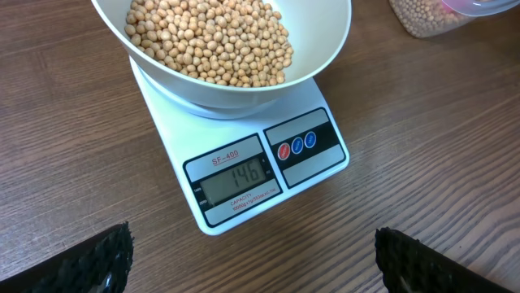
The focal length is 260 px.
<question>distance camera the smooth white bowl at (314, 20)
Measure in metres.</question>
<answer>0.213 metres</answer>
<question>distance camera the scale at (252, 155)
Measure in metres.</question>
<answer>0.223 metres</answer>
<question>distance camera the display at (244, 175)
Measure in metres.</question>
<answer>0.219 metres</answer>
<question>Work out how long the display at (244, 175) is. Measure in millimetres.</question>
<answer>50 millimetres</answer>
